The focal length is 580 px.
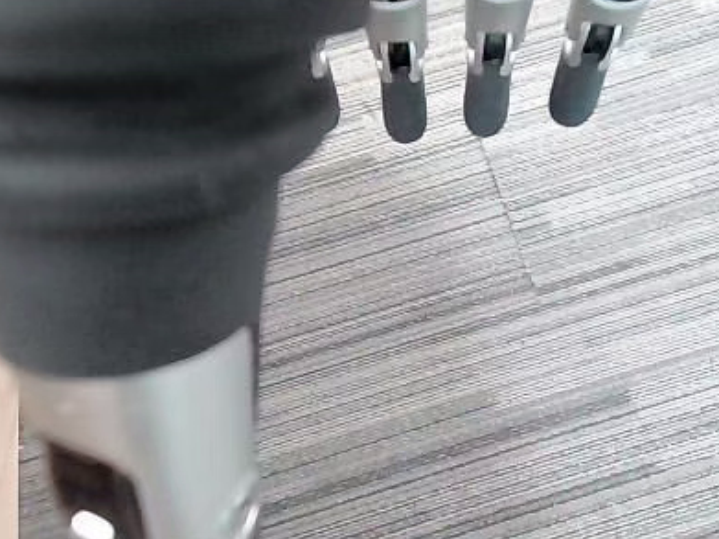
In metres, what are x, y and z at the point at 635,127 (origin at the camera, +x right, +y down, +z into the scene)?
(0.298, -0.152, 0.624)

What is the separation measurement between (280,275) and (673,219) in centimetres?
40.7

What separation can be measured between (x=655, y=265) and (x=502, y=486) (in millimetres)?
263

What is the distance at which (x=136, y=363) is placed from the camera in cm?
7.1

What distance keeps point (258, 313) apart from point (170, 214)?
0.070 ft

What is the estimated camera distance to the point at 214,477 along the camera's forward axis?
81 mm

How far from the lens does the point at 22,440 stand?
0.592m

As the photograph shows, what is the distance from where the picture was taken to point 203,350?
74 mm

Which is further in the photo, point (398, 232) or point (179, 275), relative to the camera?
point (398, 232)

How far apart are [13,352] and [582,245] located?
580 millimetres

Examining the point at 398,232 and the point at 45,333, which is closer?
the point at 45,333

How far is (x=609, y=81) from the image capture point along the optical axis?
64.8 cm

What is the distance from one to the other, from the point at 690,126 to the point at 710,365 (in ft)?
0.847

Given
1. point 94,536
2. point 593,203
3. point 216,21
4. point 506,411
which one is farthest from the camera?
point 593,203

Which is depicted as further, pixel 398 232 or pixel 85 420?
pixel 398 232

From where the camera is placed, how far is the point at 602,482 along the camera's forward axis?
50.4 centimetres

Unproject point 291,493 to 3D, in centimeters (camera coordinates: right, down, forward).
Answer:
(-6.3, 21.0, 53.9)

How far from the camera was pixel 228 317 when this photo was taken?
7.4 cm

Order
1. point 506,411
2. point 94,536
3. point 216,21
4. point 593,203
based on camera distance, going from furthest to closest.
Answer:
point 593,203, point 506,411, point 94,536, point 216,21

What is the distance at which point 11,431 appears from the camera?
588 millimetres

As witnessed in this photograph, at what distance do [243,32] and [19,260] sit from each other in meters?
0.034

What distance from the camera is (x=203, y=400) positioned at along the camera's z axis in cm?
7.5

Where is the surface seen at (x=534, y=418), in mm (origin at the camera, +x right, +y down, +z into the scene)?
(163, 139, 531)
